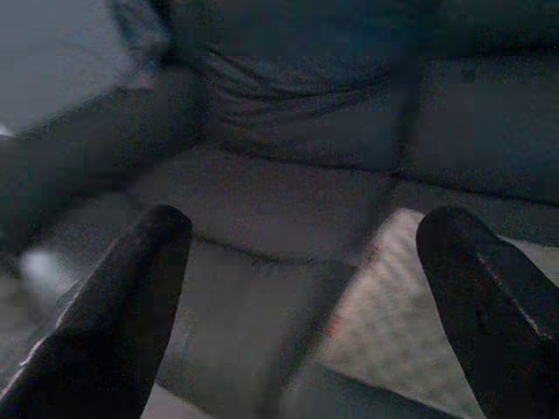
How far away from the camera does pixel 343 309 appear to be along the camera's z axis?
1.426ft

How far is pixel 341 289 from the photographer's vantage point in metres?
0.511

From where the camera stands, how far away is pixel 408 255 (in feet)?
1.486

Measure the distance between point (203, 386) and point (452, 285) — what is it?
42.9 cm

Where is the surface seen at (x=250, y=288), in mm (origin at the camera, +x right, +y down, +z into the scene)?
(-49, 120, 535)

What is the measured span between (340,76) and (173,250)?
0.708 metres

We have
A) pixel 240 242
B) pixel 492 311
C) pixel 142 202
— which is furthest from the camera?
pixel 142 202

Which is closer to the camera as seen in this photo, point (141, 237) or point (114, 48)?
point (141, 237)

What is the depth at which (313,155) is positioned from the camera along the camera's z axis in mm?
795

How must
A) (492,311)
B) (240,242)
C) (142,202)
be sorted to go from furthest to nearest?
(142,202) → (240,242) → (492,311)

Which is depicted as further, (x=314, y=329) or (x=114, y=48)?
(x=114, y=48)

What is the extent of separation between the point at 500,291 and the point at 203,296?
504 millimetres

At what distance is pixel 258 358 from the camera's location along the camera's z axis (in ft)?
1.450

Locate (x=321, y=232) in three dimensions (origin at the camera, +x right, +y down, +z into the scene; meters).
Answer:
(0.069, 0.041, 0.622)

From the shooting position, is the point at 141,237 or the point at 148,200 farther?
the point at 148,200

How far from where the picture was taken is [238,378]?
0.430 metres

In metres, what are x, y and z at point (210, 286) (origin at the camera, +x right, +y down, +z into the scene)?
(-0.111, 0.119, 0.545)

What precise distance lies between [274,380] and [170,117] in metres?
0.715

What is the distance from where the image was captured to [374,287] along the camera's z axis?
1.461ft

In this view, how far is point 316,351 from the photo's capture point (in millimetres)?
433

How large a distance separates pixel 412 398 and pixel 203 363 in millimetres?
253

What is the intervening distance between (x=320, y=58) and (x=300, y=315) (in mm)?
503

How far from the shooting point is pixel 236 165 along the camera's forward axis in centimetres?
84.3
